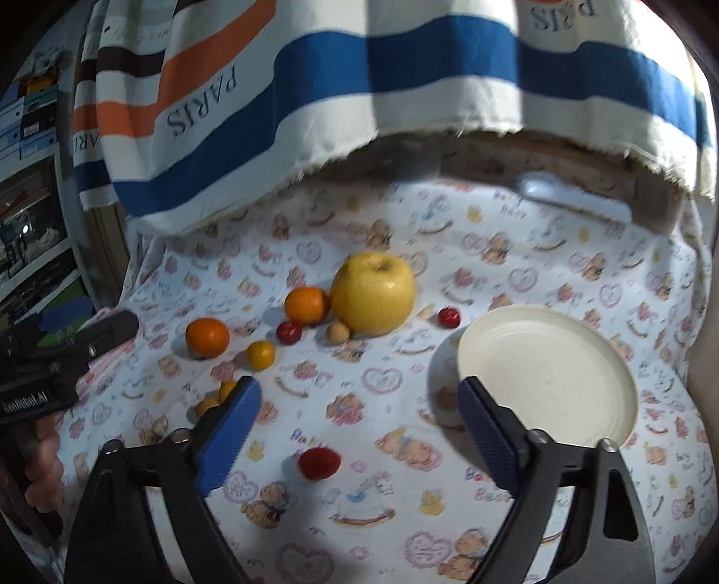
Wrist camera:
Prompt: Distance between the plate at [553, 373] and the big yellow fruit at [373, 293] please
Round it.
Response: 19 centimetres

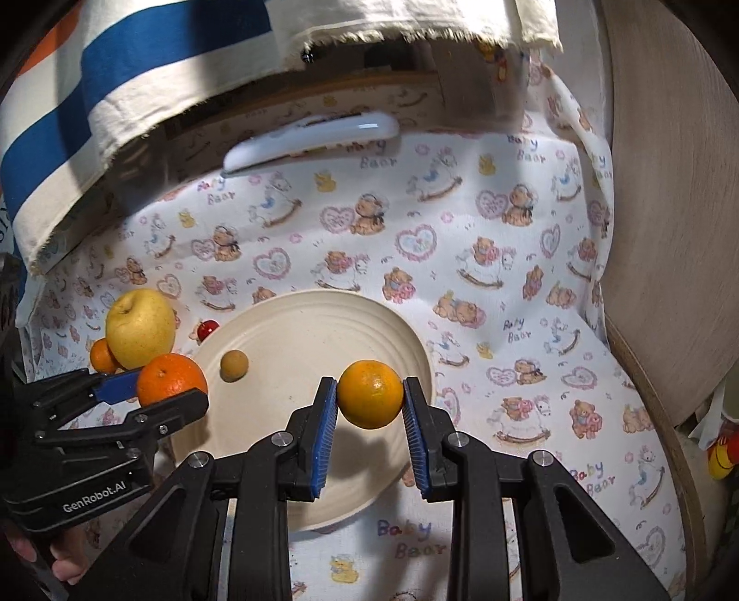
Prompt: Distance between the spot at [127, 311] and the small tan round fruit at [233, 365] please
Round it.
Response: 15 centimetres

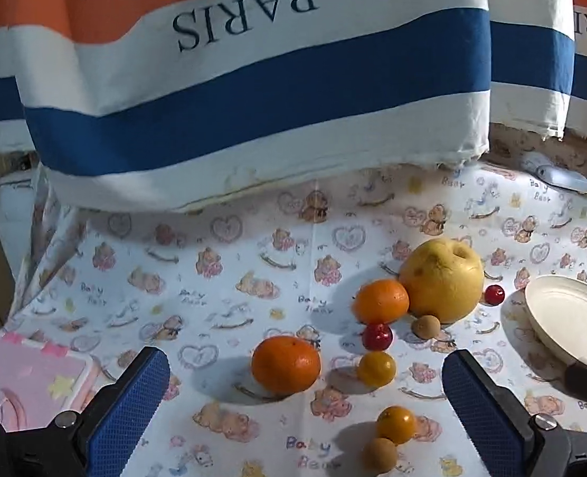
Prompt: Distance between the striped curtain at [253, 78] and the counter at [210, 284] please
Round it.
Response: 22 centimetres

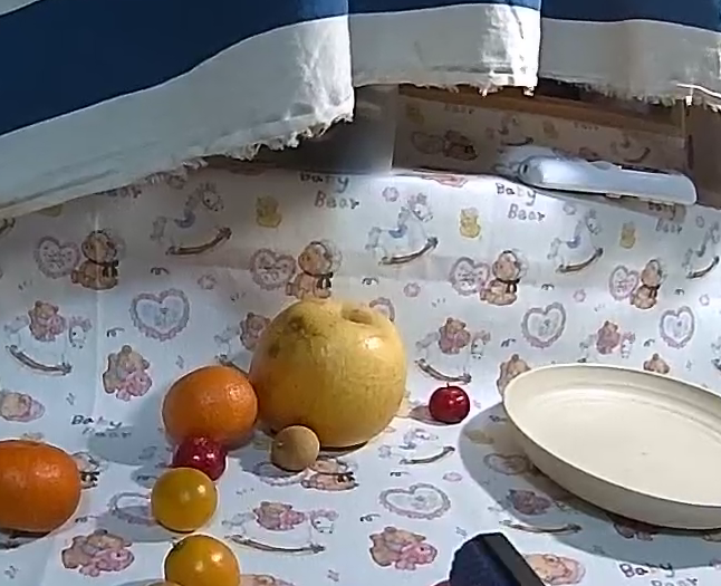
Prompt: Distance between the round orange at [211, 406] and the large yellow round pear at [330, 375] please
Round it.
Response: 6 centimetres

